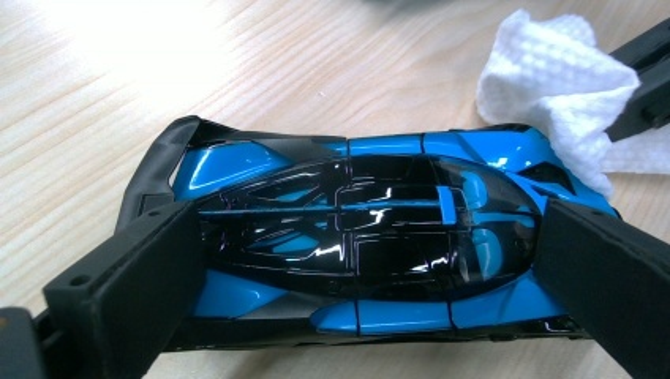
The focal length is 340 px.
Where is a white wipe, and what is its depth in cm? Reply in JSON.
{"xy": [557, 87], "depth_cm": 11.2}
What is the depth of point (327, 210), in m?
0.09
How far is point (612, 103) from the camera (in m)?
0.10
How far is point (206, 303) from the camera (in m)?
0.08
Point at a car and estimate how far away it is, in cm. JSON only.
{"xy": [370, 232], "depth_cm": 8.4}
